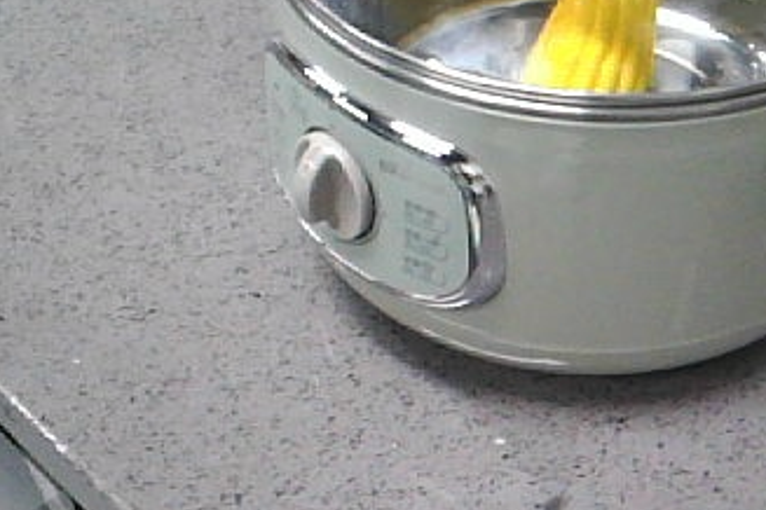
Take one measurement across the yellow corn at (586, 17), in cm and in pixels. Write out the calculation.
Actual size ≈ 4.2 cm
Opposite edges: (550, 15), (653, 22)
Apparent size = √((653 − 550)² + (22 − 15)²) = 103 px
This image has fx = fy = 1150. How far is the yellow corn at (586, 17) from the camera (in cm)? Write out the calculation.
Distance from the camera = focal length × actual size / apparent size = 1150 × 4.2 / 103 = 46.9 cm
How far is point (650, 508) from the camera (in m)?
0.404
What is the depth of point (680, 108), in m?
0.340
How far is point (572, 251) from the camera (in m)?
0.372
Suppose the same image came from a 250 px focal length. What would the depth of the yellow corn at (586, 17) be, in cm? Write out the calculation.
Distance from the camera = focal length × actual size / apparent size = 250 × 4.2 / 103 = 10.2 cm
